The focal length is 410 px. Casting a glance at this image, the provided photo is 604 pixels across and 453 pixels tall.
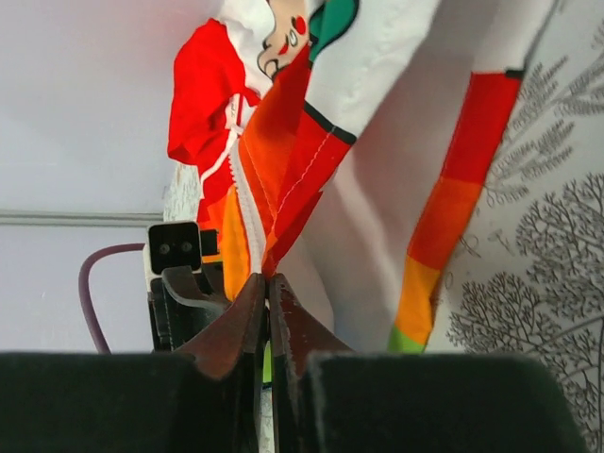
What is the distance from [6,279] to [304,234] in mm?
905

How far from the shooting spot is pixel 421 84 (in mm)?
192

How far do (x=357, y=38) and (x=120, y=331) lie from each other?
3.144ft

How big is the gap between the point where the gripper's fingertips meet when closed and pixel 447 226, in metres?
0.081

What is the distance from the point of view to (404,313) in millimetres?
196

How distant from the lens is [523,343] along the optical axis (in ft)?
0.481

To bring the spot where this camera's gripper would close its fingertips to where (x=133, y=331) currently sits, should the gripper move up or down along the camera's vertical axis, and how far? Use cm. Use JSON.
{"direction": "down", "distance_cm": 23.3}

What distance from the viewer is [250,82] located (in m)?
0.375

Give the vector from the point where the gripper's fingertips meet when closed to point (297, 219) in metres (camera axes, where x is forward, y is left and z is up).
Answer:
(0.010, -0.011, 0.023)

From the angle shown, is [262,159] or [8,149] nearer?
[262,159]

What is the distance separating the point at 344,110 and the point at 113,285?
3.175ft

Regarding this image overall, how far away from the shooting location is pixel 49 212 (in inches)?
38.03

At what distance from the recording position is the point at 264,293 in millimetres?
122

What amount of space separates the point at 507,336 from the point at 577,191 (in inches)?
2.18

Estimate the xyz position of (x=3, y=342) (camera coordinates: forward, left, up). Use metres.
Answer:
(0.827, 0.649, -0.252)

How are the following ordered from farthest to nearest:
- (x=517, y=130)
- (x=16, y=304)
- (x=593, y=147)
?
(x=16, y=304) > (x=517, y=130) > (x=593, y=147)

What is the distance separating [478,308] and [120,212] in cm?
102.5

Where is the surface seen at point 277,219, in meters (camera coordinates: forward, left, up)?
(0.159, 0.010, 0.003)

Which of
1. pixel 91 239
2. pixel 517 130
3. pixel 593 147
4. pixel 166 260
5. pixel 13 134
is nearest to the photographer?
pixel 593 147

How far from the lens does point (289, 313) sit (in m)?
0.101

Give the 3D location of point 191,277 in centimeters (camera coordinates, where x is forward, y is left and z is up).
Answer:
(28.3, 7.9, -3.6)

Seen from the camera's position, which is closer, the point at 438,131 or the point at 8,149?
the point at 438,131

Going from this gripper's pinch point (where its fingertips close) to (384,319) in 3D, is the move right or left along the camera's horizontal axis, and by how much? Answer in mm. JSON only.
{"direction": "right", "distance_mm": 54}

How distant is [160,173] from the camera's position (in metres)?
0.904

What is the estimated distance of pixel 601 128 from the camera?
0.416ft

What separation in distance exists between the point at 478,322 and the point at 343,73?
0.357 feet

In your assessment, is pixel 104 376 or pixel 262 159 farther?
pixel 262 159
